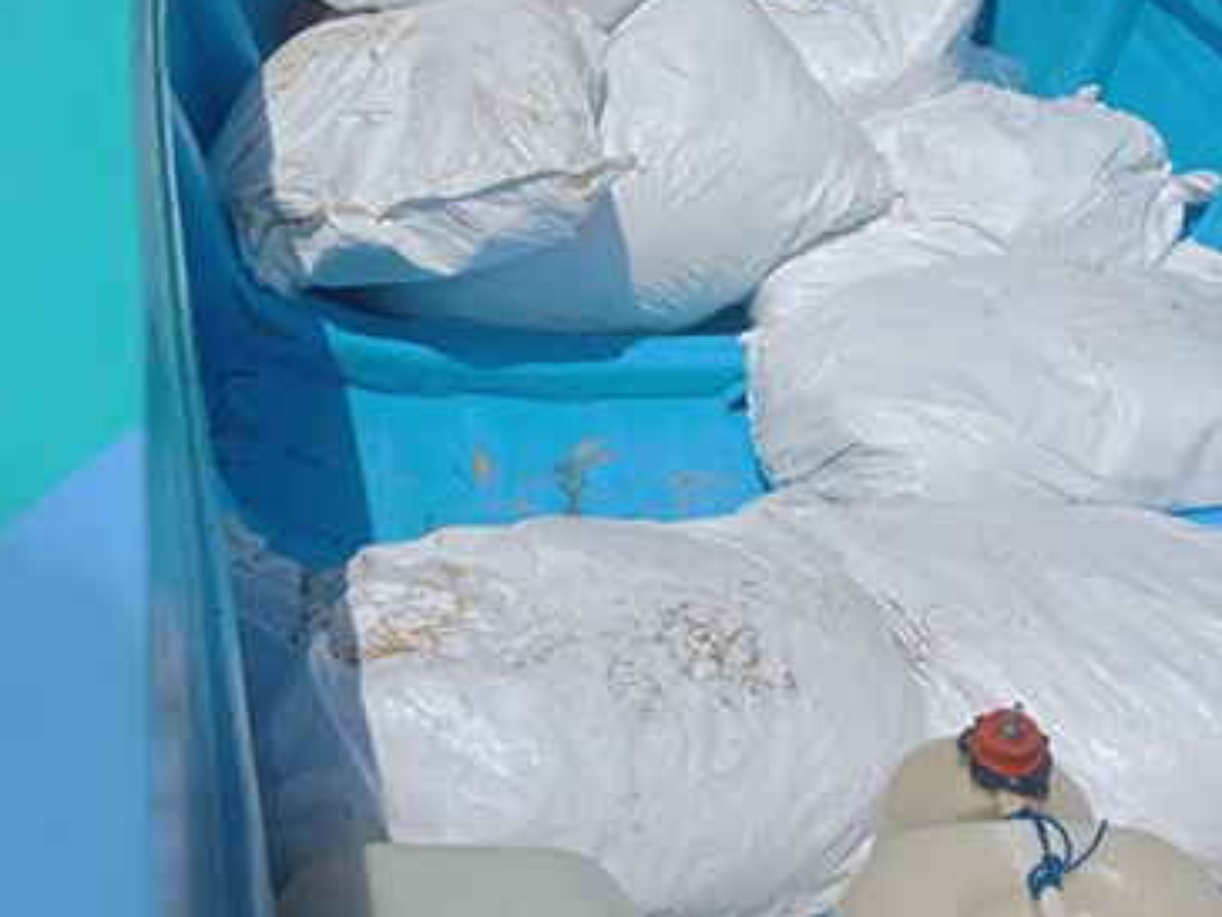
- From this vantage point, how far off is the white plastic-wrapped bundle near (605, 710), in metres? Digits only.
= 1.91
